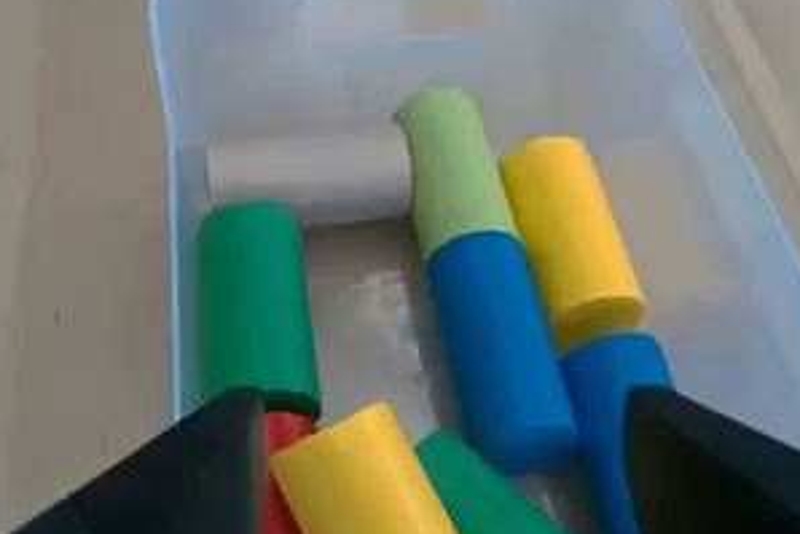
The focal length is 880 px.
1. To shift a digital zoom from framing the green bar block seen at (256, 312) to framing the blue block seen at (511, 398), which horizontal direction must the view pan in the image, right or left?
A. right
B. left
A
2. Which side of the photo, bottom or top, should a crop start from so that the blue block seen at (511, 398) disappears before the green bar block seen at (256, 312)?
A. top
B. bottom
B
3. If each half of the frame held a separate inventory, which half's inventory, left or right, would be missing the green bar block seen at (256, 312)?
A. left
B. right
B
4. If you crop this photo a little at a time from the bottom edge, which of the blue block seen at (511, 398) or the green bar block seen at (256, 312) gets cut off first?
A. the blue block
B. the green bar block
A
